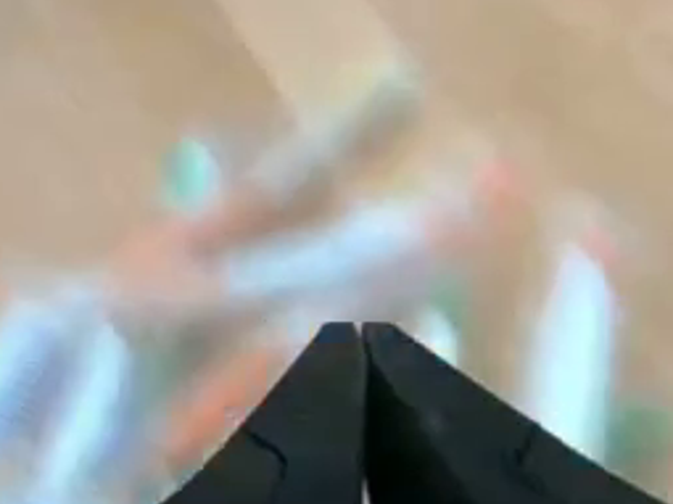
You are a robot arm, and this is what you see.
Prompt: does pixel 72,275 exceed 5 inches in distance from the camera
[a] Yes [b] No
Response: a

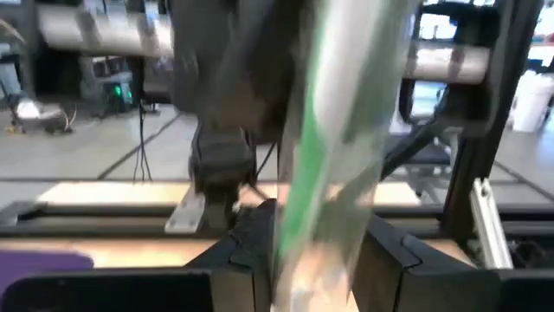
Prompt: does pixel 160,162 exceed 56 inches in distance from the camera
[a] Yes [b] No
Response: a

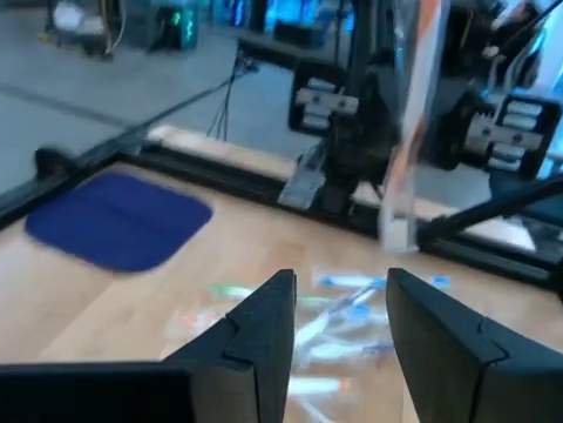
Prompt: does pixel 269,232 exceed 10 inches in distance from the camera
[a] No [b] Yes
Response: b

